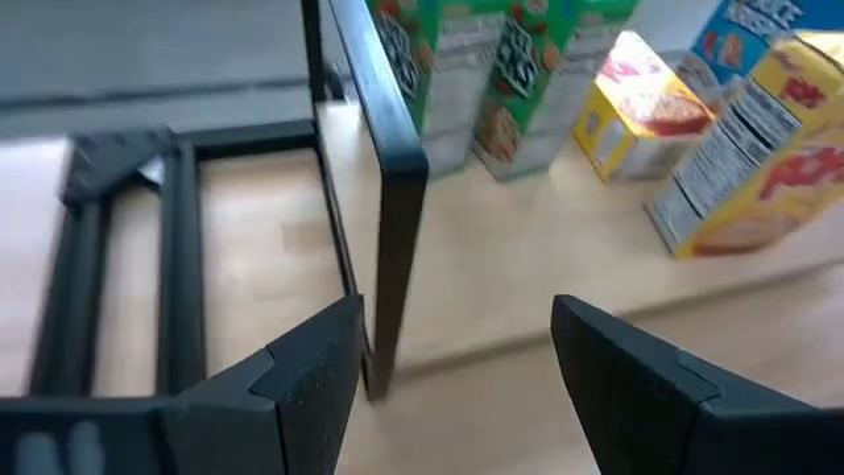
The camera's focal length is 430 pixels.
To be in the horizontal centre of the wrist-camera image, the green cereal box at (x=561, y=32) would need to be nudged to the left.
From the camera's view, the hand is located, with respect to the blue cereal box at (x=745, y=27), on the left.
Sliding the blue cereal box at (x=745, y=27) over to the yellow cereal box at (x=642, y=119) would move it in the image in this vertical direction: down.
As viewed by the camera, the yellow cereal box at (x=642, y=119) sits, relative to the gripper fingers, on the right.
